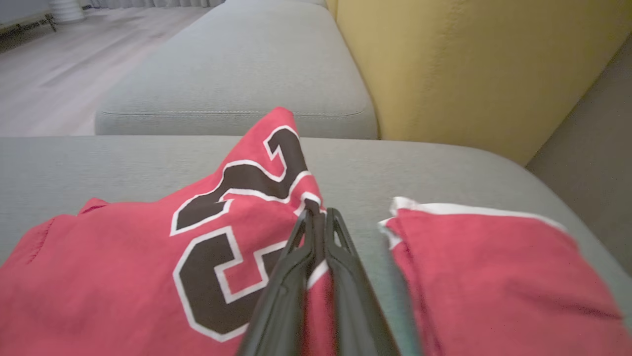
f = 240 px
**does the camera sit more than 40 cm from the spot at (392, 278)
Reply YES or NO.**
NO

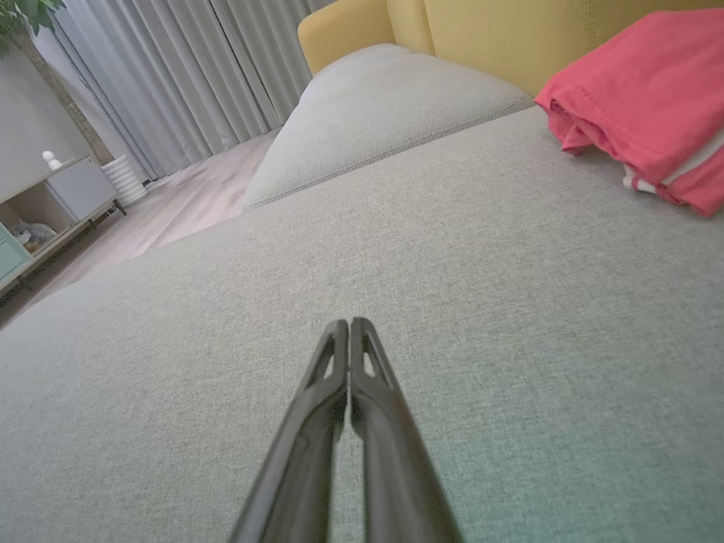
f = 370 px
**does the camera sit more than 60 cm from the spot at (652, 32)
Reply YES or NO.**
NO

